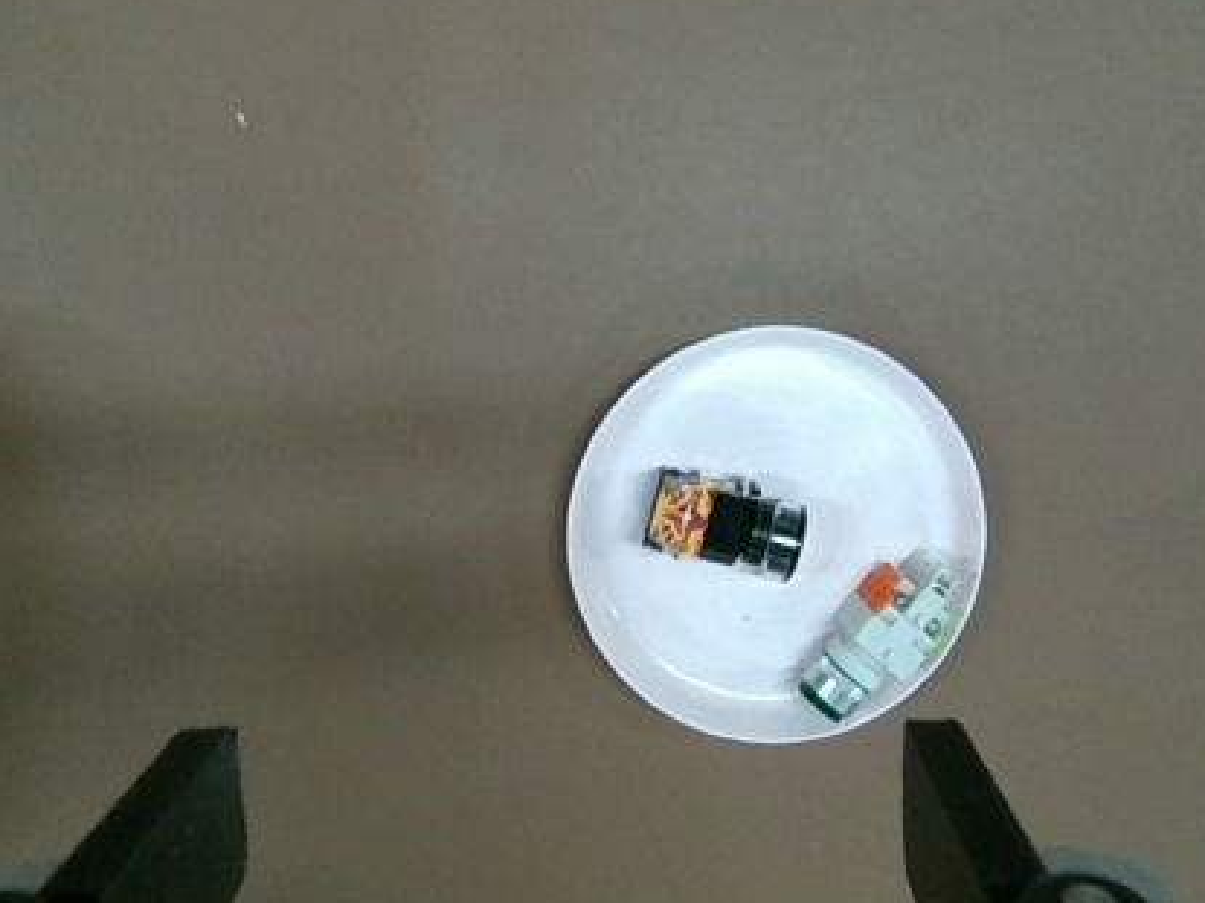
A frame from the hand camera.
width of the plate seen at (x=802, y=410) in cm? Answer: 18.5 cm
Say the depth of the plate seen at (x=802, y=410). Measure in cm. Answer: 50.0 cm
